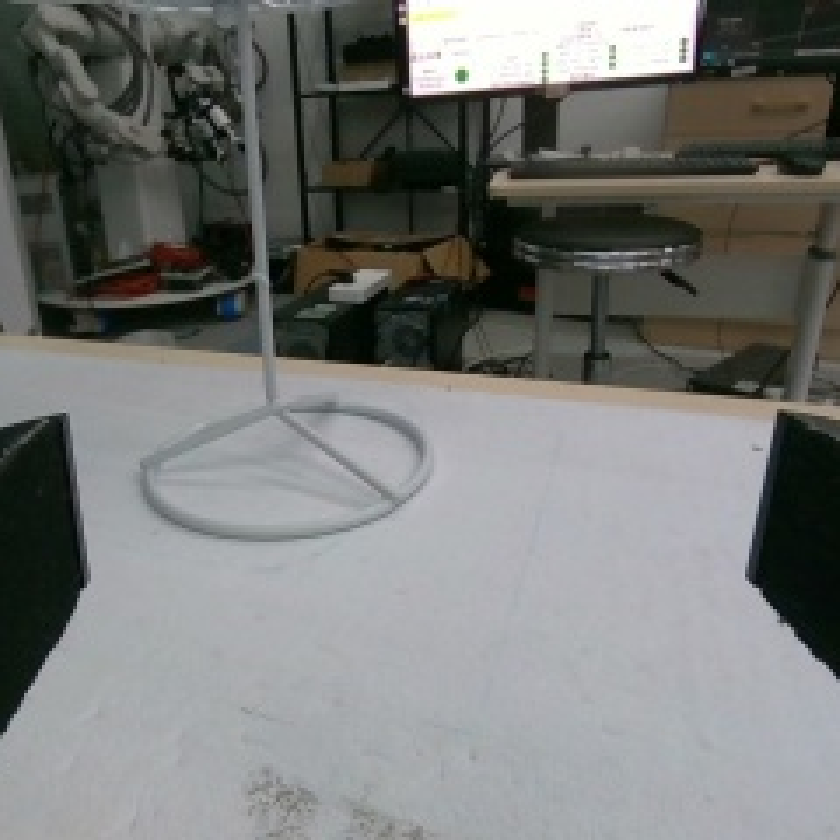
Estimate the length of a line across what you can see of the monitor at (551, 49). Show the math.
True span: about 59.4 cm
Opposite edges: (400, 49), (694, 49)
Apparent span = 694 - 400 = 294 px
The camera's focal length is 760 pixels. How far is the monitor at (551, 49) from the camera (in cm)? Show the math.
Depth = focal length * true span / apparent span = 760 * 59.4 / 294 = 153.6 cm
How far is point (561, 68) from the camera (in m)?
1.572
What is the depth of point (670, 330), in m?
2.523
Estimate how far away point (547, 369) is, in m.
1.892
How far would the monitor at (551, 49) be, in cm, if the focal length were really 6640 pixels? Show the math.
Depth = focal length * true span / apparent span = 6640 * 59.4 / 294 = 1341.6 cm
